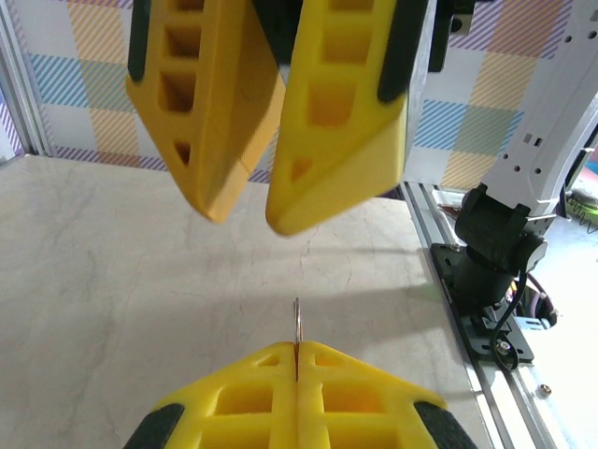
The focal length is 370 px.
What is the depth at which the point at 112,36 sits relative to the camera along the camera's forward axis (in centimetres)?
63.1

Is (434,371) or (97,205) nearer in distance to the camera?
(434,371)

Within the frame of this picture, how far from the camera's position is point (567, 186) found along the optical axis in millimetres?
366

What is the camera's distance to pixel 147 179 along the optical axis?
25.40 inches

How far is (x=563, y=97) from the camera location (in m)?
0.326

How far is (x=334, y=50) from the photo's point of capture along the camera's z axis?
8.0cm

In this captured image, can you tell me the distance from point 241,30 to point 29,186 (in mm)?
645

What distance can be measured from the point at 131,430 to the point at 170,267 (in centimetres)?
20.3

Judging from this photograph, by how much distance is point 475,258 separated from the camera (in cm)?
42.5

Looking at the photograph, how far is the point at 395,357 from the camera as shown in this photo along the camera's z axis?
0.386 m

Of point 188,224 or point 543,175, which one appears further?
point 188,224

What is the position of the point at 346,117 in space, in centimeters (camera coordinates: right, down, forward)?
(1.2, -2.4, 8.2)

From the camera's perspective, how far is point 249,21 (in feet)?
0.312

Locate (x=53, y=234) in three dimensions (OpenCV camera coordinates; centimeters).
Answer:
(-32.8, 1.2, 49.7)

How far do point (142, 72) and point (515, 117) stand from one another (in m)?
0.734

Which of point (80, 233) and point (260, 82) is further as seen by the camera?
point (80, 233)

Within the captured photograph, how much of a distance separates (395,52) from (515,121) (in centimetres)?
71.8
